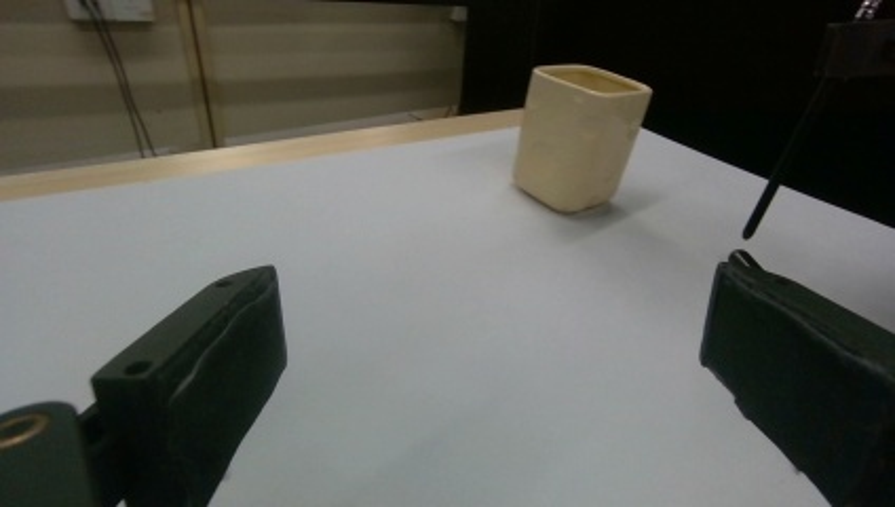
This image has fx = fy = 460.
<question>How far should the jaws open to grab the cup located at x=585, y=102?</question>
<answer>Probably around 96 mm.</answer>
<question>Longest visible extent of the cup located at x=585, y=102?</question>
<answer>I'd say 135 mm.</answer>
